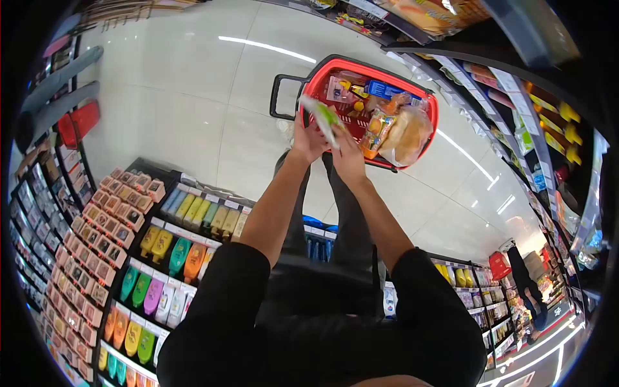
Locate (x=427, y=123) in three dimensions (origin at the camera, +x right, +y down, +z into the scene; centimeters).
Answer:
(36.2, -22.9, 51.3)

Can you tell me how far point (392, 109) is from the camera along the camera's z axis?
1.739 ft

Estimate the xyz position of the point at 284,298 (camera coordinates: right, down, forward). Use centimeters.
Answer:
(-6.7, 25.3, 44.7)

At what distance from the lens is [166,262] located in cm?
83.9

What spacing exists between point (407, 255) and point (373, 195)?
0.159m

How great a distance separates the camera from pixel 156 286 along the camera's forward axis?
0.647 m

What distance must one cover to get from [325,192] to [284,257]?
104.5 centimetres

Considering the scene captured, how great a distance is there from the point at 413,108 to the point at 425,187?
3.237 feet

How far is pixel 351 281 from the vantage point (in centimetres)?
48.3

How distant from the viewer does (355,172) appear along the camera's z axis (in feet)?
1.431

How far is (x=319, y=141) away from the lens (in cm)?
52.1

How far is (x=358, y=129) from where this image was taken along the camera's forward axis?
2.789 feet

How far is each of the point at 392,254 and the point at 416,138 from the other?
1.186 ft

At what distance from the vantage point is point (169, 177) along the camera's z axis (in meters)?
1.060

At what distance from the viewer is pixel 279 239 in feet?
1.230

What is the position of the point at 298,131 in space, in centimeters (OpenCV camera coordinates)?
(-3.4, -16.4, 48.0)

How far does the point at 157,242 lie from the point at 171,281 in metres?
0.248
